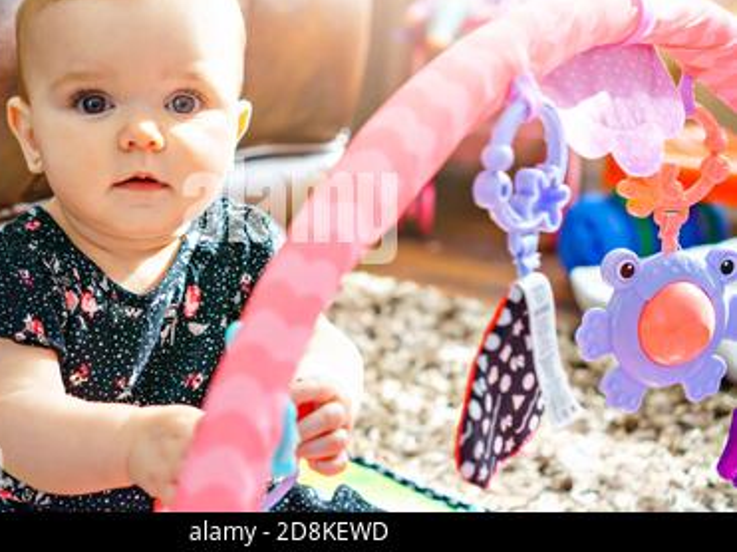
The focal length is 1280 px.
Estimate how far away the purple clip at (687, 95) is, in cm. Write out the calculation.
Endpoints: (685, 74), (688, 116)
Actual span ≈ 2.6 cm
Span in pixels = √((688 - 685)² + (116 - 74)²) = 42 px
Depth = focal length × actual span / span in pixels = 1280 × 2.6 / 42 = 79.2 cm
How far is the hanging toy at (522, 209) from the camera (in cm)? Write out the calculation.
Endpoints: (520, 76), (491, 480)
Actual span ≈ 20.7 cm
Span in pixels = √((520 - 491)² + (480 - 76)²) = 405 px
Depth = focal length × actual span / span in pixels = 1280 × 20.7 / 405 = 65.4 cm
